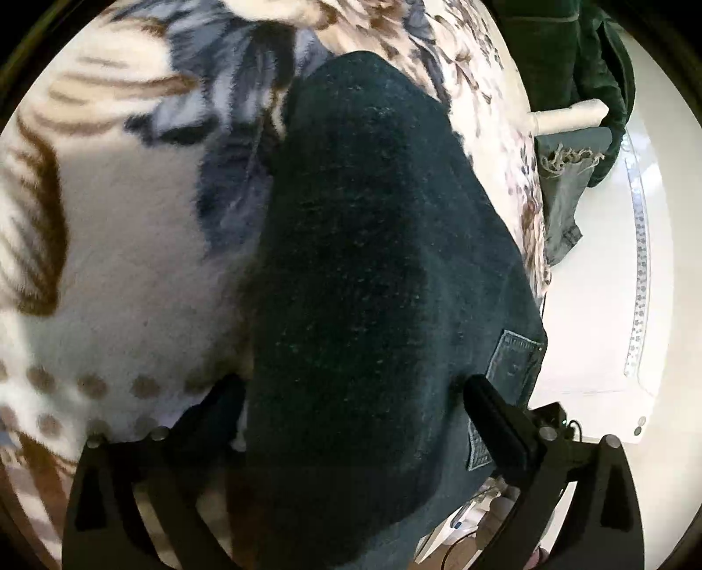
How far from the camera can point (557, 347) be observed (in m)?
0.57

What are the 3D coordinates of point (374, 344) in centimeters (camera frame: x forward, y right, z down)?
(6.4, 0.5, 1.2)

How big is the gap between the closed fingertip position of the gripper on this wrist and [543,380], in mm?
723

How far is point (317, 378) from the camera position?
6.1cm

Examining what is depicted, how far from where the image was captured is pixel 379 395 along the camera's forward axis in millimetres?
62

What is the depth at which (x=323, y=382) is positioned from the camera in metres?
0.06

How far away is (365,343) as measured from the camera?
0.210 feet

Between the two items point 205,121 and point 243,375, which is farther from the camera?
point 243,375

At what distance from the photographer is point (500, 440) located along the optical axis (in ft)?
0.22

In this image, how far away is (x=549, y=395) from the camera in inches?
21.93

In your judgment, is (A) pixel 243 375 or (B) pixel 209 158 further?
(A) pixel 243 375

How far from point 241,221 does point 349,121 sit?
0.05m

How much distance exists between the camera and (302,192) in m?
0.07

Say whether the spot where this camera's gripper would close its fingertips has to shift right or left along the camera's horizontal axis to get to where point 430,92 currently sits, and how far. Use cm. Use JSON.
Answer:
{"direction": "right", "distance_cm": 5.0}

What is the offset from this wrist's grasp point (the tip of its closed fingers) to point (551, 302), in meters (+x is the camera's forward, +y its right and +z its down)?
(0.465, 0.553, -0.012)

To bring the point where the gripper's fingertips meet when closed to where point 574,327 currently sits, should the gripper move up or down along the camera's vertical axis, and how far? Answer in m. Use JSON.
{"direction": "down", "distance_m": 0.056}

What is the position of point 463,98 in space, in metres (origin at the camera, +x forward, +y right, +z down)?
(0.162, 0.090, -0.160)

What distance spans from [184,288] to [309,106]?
0.231 ft

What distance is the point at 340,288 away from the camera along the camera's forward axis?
2.56 inches

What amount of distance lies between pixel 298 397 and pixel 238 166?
0.07 meters

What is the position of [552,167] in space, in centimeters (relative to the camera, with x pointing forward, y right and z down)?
(36.8, 38.8, -24.6)

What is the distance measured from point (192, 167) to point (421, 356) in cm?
8.6

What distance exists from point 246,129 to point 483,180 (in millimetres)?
193

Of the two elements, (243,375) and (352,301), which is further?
(243,375)
